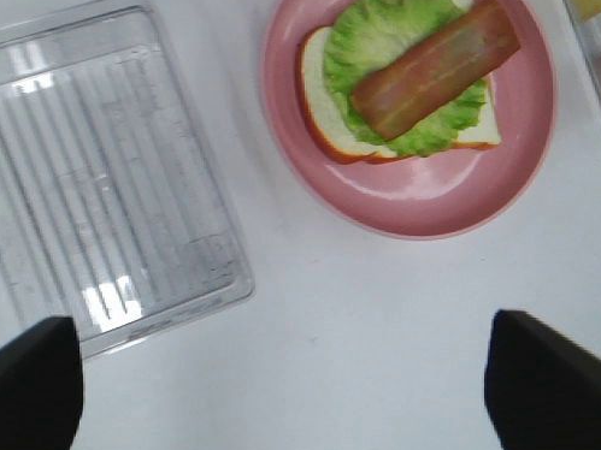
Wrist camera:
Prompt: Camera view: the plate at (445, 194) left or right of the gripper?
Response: right

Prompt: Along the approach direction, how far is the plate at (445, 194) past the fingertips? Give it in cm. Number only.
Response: 29.6

